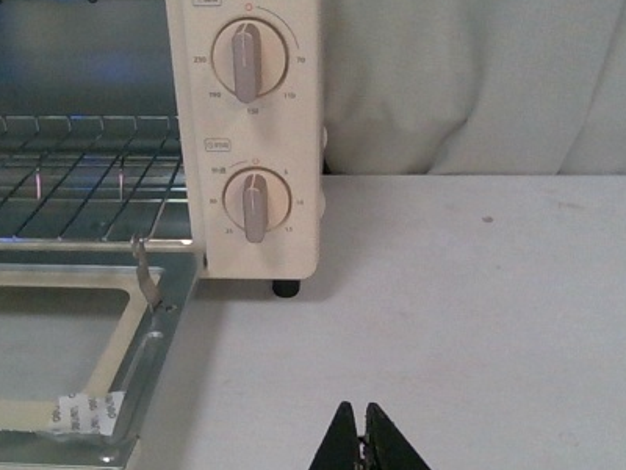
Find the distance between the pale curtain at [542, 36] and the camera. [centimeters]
~48.6 cm
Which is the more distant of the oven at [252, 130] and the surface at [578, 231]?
The surface at [578, 231]
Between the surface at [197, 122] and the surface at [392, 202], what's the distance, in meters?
~0.233 m
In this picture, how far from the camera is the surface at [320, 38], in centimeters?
~29.5 cm
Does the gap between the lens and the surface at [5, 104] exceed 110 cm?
No
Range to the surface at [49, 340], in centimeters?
~34.7 cm
